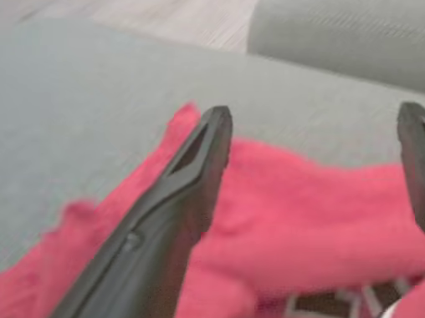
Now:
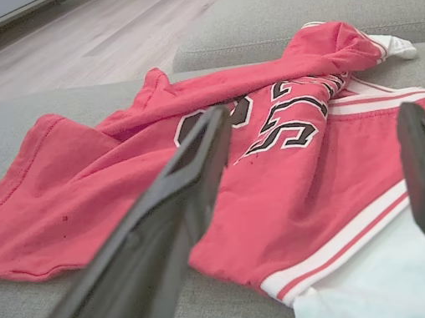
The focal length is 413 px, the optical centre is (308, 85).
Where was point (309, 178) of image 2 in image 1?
out of view
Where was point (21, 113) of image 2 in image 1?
[12, 85]
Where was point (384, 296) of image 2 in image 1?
out of view
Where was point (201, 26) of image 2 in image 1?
out of view
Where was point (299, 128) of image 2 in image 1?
out of view
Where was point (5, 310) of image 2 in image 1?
out of view
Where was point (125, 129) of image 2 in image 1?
out of view
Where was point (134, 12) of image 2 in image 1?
out of view
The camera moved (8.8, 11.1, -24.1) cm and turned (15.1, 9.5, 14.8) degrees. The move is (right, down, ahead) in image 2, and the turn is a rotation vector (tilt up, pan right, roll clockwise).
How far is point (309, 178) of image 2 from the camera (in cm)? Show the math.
In image 1: out of view, so can't triangulate
Depth by eye ~ 25.3 cm
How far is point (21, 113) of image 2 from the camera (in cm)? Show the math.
In image 1: (12, 85)
Lens distortion: small
Without the rotation = (12, 85) rotated by (-15.1, -9.5, -14.8) degrees = (-104, 310)
Shift in y = 310 - 113 = 197 px
Pixels from centre = 310 - 85 = 225 px
Depth = (focal length * move down - pixels from centre * move ahead) / shift = (413 * 11.1 - 225 * (-24.1)) / 197 = (4584.3 - (-5422.5)) / 197 = 10006.8 / 197 = 50.8 cm
